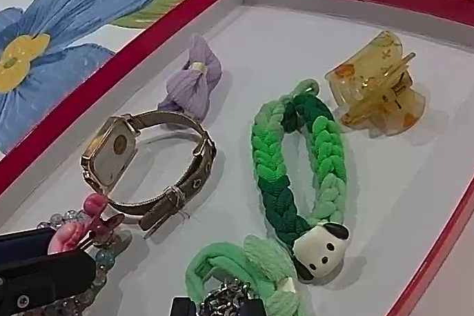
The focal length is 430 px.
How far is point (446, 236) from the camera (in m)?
0.104
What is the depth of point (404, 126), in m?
0.165
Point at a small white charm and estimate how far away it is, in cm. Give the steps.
Position in the image: (318, 252)
Edges: (297, 268), (348, 230)
Size in pixels = √((348 - 297)² + (268 - 230)²) = 64 px
Actual size ≈ 2.1 cm
Distance = focal length × actual size / size in pixels = 430 × 2.1 / 64 = 14.1 cm
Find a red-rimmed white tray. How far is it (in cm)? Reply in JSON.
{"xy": [276, 27], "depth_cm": 24.0}
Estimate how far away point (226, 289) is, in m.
0.139
